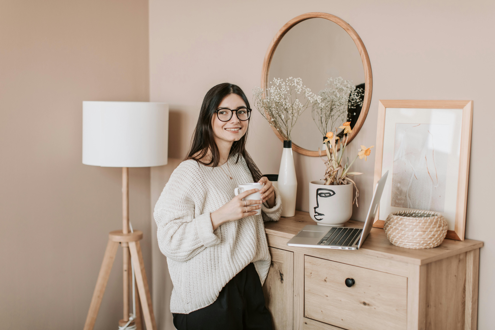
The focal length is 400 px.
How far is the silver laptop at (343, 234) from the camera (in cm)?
135.5
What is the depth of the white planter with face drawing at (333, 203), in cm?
157.8
